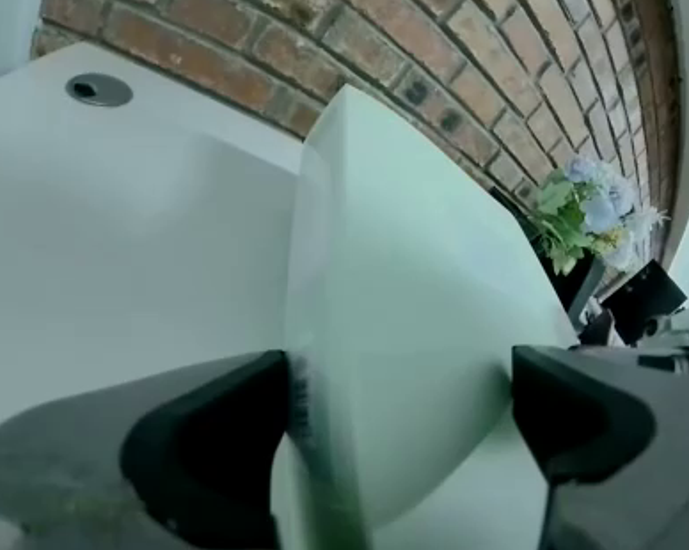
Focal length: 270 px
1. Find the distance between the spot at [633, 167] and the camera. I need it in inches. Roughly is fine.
It's roughly 18 in from the lens.
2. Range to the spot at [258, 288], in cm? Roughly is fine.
It's roughly 19 cm from the lens.
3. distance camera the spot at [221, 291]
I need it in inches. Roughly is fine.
The depth is 7 in.
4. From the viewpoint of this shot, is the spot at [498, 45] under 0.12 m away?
No
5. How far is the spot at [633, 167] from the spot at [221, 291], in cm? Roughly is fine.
Somewhere around 100 cm.
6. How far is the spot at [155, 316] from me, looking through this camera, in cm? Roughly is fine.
Close to 13 cm.
